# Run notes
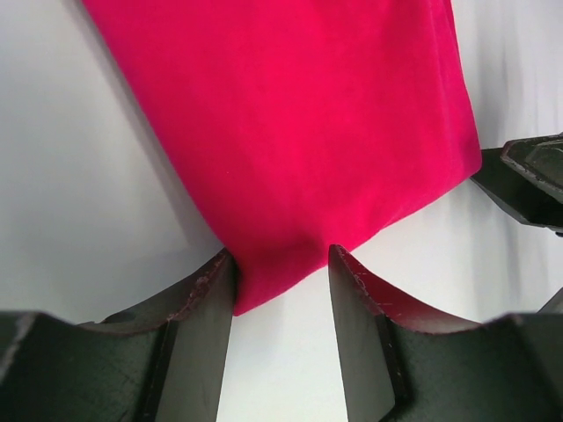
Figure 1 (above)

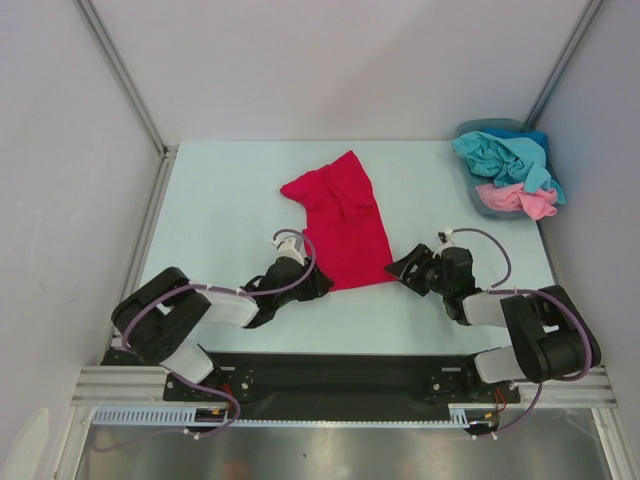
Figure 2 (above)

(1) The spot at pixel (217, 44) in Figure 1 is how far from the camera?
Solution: approx. 0.130 metres
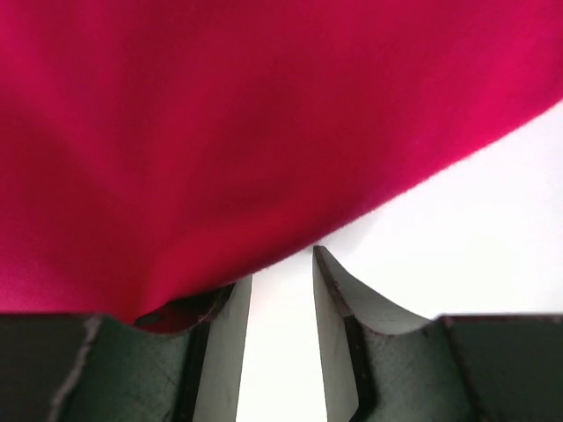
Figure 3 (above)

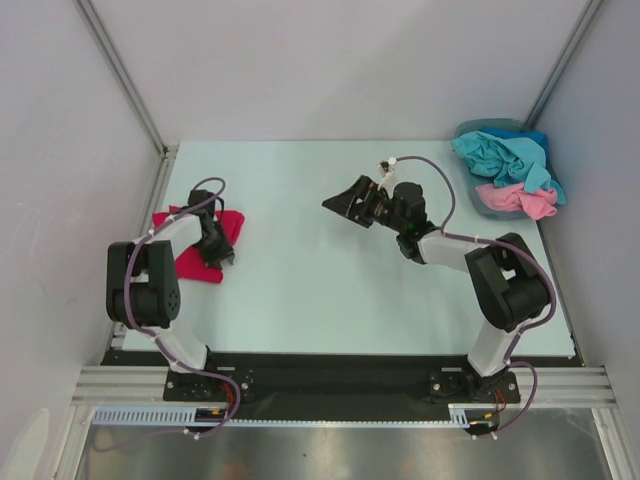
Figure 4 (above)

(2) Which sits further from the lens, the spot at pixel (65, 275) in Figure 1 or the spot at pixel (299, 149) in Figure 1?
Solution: the spot at pixel (299, 149) in Figure 1
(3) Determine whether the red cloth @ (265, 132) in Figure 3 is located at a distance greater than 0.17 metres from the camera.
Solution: no
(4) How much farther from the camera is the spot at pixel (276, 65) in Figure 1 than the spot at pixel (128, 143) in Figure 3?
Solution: 0.033 metres
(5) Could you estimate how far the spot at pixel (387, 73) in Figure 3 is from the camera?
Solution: approx. 0.100 metres
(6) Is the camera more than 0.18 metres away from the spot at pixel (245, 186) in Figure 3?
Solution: no
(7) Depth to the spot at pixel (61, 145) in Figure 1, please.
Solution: approx. 0.113 metres
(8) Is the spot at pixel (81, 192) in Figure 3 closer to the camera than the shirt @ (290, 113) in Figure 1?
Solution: yes
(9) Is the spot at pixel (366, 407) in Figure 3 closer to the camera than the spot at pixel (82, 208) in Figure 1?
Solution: yes
